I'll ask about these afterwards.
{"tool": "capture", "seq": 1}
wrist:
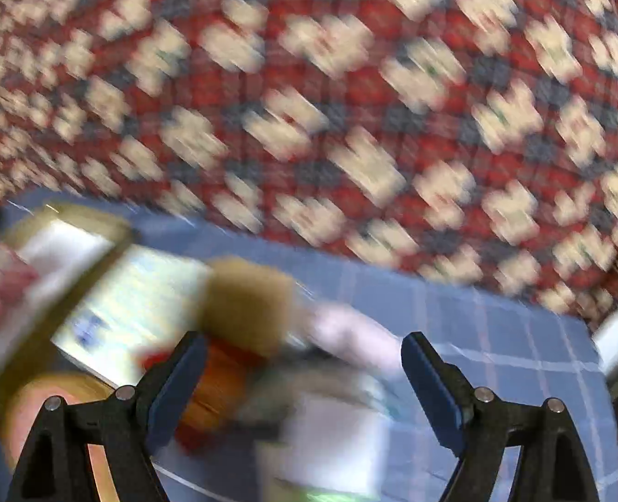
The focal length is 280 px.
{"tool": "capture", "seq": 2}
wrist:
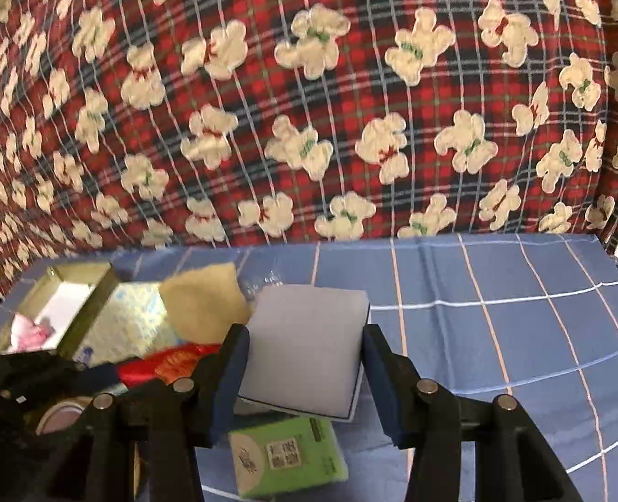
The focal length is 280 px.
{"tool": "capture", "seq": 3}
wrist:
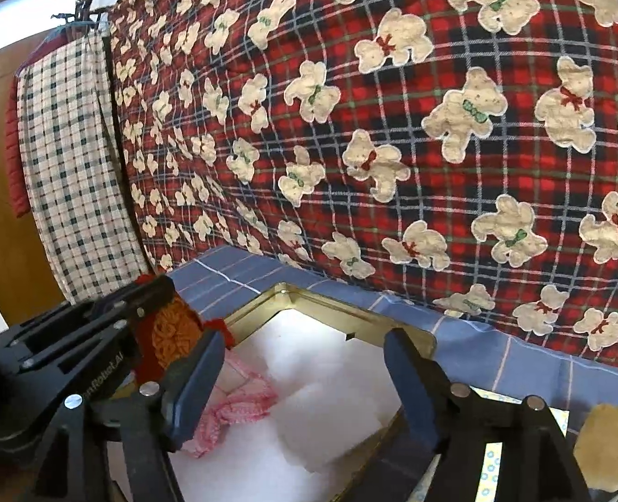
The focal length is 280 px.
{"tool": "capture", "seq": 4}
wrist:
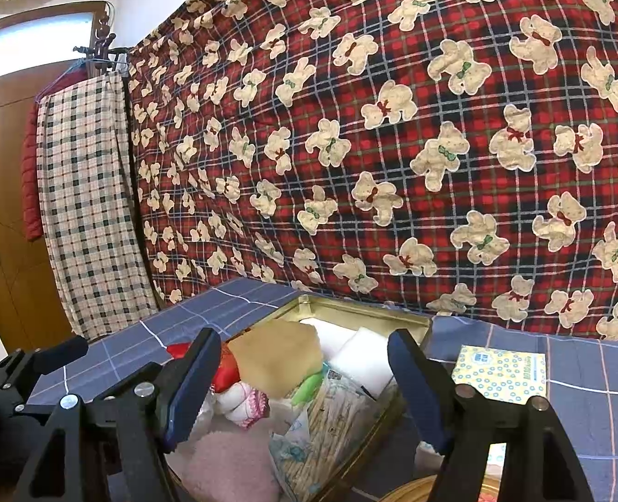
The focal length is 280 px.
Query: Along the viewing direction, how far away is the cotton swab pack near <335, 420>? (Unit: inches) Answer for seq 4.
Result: approximately 6.9 inches
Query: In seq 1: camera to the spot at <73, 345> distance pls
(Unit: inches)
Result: approximately 5.6 inches
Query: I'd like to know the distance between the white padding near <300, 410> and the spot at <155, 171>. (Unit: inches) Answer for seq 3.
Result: approximately 28.4 inches
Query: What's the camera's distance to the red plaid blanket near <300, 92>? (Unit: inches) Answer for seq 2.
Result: approximately 9.9 inches
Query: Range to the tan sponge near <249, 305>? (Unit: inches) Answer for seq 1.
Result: approximately 7.4 inches
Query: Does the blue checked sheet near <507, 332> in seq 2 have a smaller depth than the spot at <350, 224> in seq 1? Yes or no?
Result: yes
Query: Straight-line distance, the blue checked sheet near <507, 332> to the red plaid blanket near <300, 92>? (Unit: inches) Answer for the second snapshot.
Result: approximately 12.0 inches
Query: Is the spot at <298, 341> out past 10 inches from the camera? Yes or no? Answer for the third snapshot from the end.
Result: no
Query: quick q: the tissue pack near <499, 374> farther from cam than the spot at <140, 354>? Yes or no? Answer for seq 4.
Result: no
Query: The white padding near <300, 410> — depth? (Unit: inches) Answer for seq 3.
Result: approximately 8.7 inches
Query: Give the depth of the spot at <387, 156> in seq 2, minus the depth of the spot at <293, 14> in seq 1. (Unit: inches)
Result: 3.8 inches
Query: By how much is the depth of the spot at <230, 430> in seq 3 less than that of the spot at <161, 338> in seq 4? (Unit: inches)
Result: 8.0 inches
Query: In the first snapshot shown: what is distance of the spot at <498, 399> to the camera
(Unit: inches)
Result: approximately 2.5 inches
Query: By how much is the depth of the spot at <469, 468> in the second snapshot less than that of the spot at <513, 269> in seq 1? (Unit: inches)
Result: 7.3 inches
